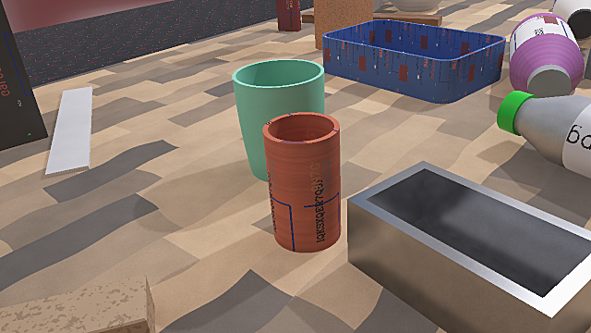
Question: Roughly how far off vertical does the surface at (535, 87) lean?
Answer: 0°.

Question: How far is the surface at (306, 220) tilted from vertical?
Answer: 0°.

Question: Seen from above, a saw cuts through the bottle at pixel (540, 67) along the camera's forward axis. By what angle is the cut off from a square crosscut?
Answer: 68°.

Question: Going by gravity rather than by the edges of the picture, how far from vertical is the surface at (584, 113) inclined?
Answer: 58°.

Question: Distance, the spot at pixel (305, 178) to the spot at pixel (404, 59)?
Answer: 248 mm.

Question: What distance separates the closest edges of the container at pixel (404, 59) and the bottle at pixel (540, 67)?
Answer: 4 mm.

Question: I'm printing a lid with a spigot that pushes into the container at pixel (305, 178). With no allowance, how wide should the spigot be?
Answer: 34 mm.

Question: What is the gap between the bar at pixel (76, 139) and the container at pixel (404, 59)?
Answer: 247 mm.

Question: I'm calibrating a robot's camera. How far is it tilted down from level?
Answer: 29°.

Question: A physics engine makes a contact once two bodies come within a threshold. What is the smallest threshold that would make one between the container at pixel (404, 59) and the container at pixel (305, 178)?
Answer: 199 mm.

